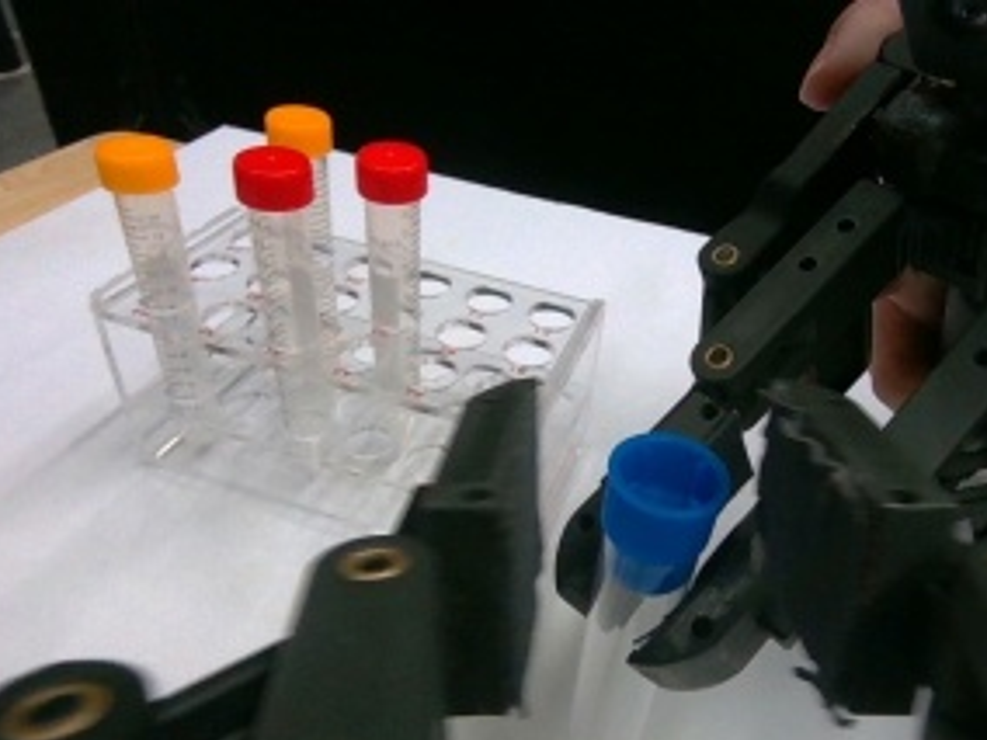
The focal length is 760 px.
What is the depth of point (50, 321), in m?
0.34
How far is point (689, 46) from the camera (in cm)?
82.3
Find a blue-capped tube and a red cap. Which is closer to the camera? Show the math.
Blue-capped tube: pixel (669, 484), depth ≈ 10.5 cm
Red cap: pixel (390, 165), depth ≈ 21.8 cm
Depths: 10.5 < 21.8
Closer: blue-capped tube
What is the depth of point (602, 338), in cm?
38.5
